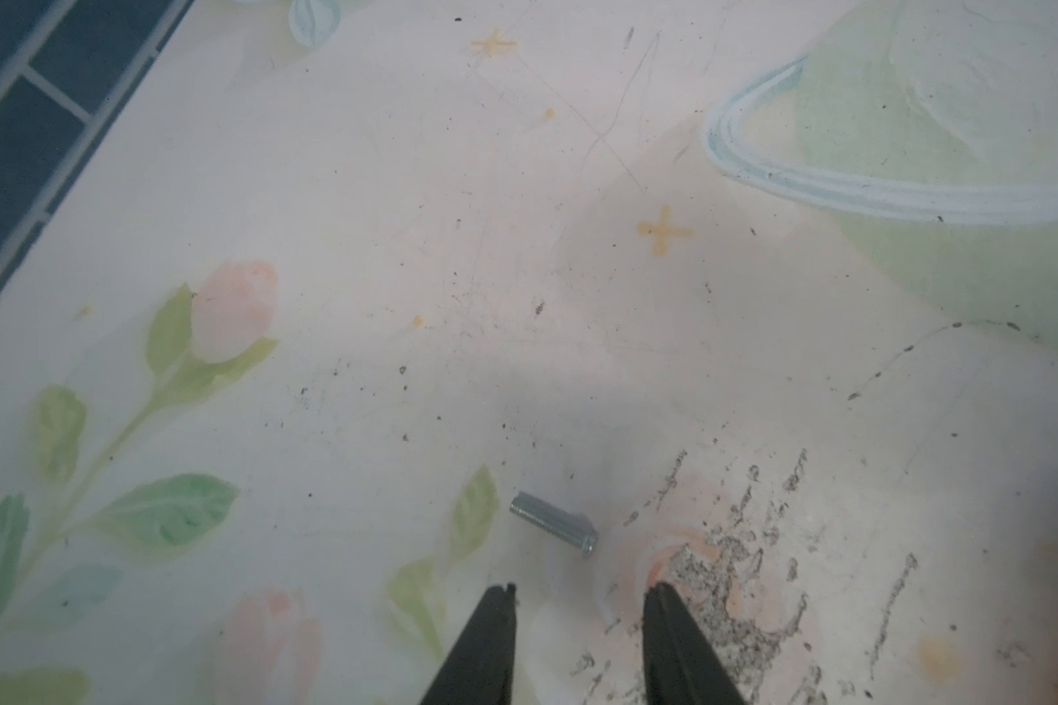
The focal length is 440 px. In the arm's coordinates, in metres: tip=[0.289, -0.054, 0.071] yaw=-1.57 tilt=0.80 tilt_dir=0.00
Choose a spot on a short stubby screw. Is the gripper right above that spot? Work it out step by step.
Short stubby screw: pixel (554, 524)
Going straight down, the gripper lands at: (579, 556)
Offset right in the image ≈ -0.009 m
Offset up in the image ≈ 0.010 m
Image right, in the arm's axes = (cos(yaw), sin(yaw)) = (cos(-1.57), sin(-1.57)) = (0.001, -1.000)
Image up, in the arm's axes = (-sin(yaw), cos(yaw)) = (1.000, 0.001)
Move = offset right * image right + offset up * image up = -0.009 * (0.001, -1.000) + 0.010 * (1.000, 0.001) = (0.010, 0.009) m
New position = tip + move = (0.289, -0.054) + (0.010, 0.009) = (0.299, -0.045) m
Distance to move = sqrt(0.010^2 + 0.009^2) = 0.013 m
Lined up (within 0.02 m)? 0.013 < 0.02, so yes
